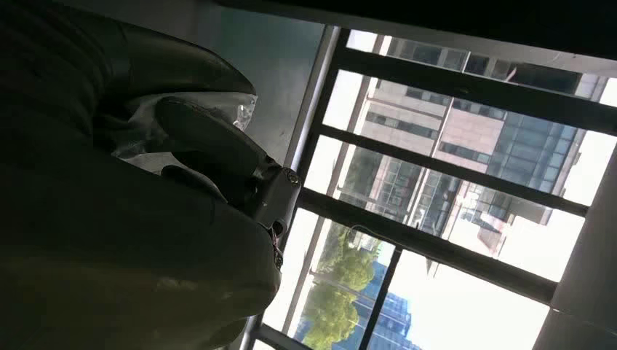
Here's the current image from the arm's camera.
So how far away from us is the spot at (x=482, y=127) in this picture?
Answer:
2.180 m
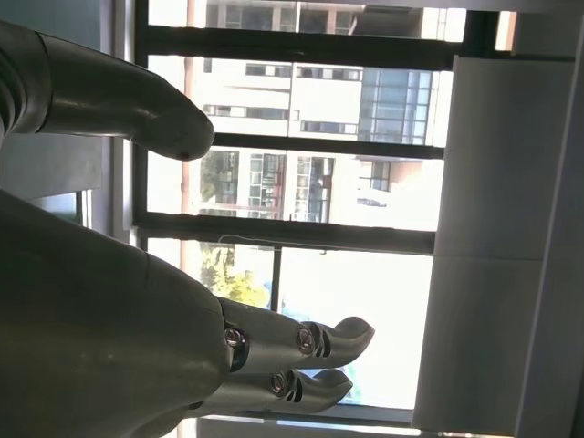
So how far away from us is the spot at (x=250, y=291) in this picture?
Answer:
2.659 m
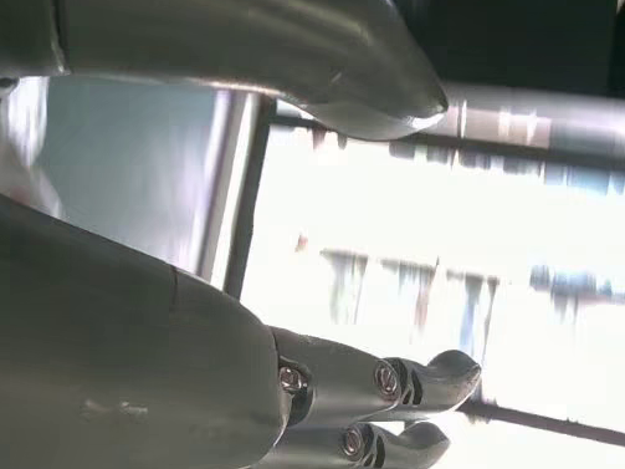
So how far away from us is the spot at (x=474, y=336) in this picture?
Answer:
2.372 m
